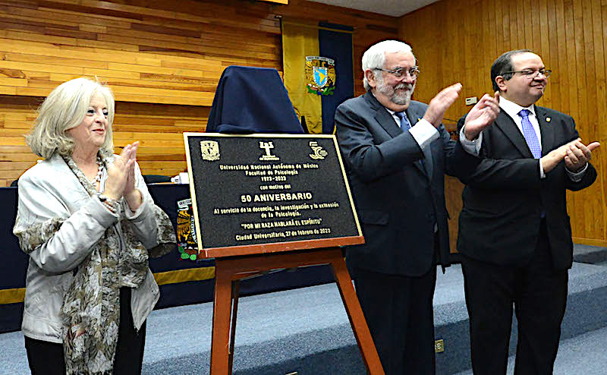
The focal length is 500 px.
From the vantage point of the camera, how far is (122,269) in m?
1.45

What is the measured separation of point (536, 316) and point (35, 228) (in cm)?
168

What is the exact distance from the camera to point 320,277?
3721mm

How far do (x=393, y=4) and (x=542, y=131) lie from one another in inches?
247

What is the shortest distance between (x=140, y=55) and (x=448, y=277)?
4.50 m

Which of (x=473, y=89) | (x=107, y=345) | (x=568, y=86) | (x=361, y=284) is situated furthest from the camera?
(x=473, y=89)

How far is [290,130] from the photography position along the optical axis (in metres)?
1.78

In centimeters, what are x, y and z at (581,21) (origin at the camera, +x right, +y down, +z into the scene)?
(306, -183, 546)

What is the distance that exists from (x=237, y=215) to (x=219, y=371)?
439 mm

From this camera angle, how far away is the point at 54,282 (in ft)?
4.43

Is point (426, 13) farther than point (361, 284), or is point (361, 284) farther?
point (426, 13)

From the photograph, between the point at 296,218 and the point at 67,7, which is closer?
the point at 296,218

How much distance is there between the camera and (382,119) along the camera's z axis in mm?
1729

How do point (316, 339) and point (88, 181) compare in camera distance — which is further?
point (316, 339)

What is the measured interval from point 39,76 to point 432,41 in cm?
534

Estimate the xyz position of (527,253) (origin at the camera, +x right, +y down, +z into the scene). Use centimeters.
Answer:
(79, 23, 175)

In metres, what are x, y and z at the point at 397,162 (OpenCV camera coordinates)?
(0.29, -0.08, 1.54)

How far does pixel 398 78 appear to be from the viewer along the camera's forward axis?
1.70 metres

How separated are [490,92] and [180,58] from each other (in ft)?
13.4

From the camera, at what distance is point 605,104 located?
17.4 ft

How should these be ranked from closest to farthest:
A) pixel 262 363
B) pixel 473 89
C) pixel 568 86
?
1. pixel 262 363
2. pixel 568 86
3. pixel 473 89

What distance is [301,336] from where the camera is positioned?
2441mm

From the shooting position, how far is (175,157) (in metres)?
6.23
